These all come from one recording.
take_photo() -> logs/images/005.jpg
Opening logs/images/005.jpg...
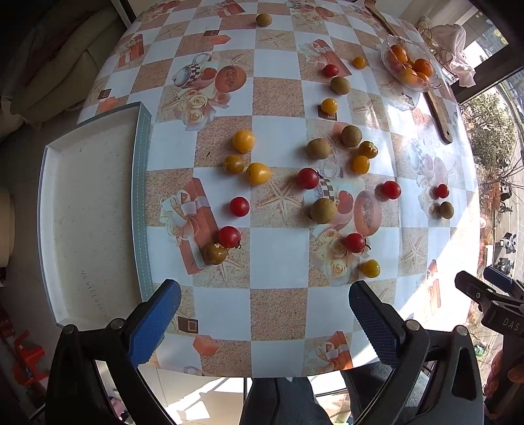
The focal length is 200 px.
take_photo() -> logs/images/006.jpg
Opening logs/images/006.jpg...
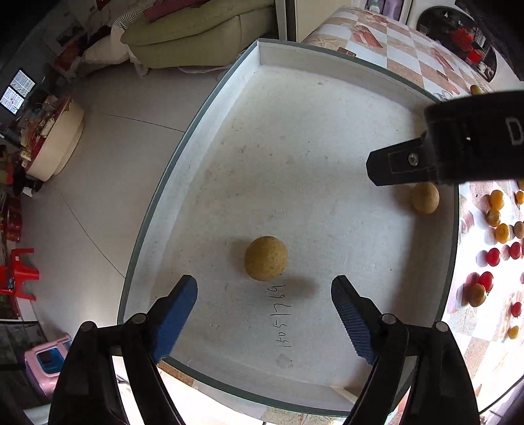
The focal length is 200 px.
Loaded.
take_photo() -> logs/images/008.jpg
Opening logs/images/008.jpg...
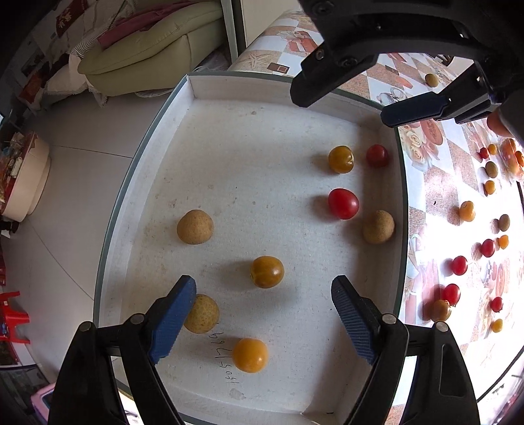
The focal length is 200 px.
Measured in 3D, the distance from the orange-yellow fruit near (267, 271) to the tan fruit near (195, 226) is 2 inches.
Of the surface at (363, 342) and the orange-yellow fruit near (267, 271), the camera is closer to the surface at (363, 342).
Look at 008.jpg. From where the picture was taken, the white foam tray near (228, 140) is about 7 inches away.
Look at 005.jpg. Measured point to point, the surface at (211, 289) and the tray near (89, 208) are 8 inches apart.
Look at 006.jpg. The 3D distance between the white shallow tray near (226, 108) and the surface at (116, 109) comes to 64 inches.
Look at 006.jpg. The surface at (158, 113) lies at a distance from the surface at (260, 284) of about 49 inches.
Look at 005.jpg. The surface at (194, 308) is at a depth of 8 inches.
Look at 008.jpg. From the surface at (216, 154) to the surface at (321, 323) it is 6 inches.
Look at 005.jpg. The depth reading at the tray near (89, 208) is 8 inches.
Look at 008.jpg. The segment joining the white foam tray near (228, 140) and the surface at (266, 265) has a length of 5 inches.
